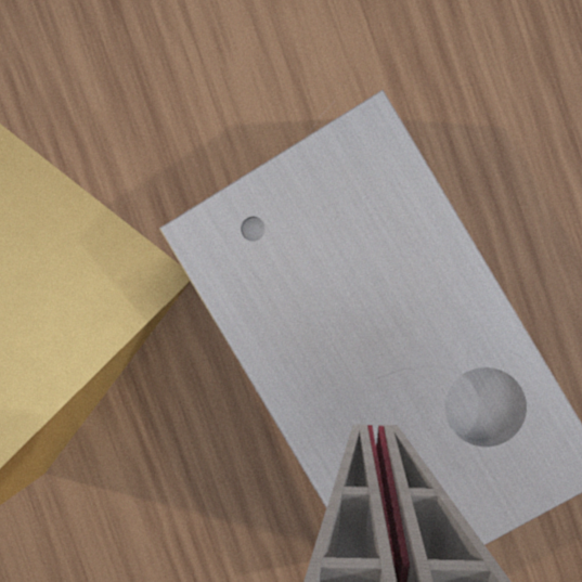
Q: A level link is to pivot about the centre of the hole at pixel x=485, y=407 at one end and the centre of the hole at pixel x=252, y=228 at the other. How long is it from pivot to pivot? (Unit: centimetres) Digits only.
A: 9
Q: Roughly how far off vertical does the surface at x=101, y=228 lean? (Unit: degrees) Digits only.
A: 49
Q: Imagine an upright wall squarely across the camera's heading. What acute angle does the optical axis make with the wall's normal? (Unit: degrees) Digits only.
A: 84
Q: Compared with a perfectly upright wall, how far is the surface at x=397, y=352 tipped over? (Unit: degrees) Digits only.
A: 90
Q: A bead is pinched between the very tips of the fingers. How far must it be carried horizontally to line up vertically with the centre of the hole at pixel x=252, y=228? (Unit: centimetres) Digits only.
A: 6
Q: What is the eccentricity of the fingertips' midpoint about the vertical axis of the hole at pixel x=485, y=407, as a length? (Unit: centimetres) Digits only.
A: 4
